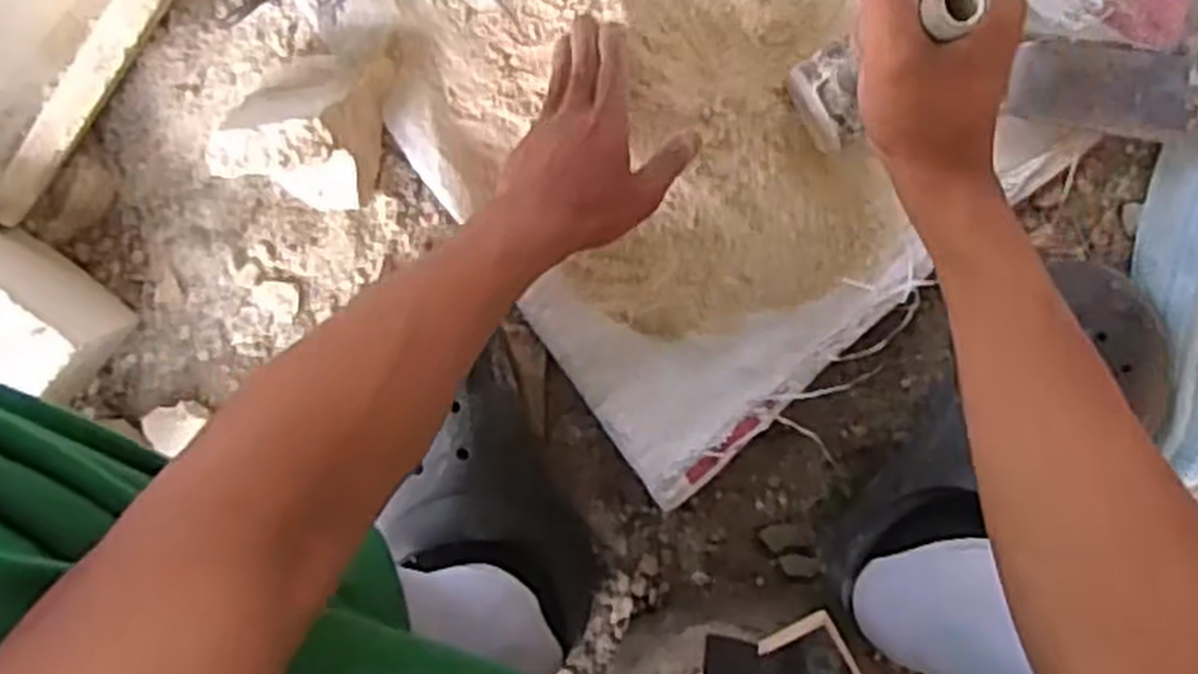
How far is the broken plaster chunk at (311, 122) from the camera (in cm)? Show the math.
Edges: (207, 145), (382, 145)
Real span ≈ 11.3 cm
Span in the image = 382 − 207 = 175 px
Focal length ≈ 970 px
Distance = focal length × real span ÷ span in the image = 970 × 11.3 ÷ 175 = 62.6 cm
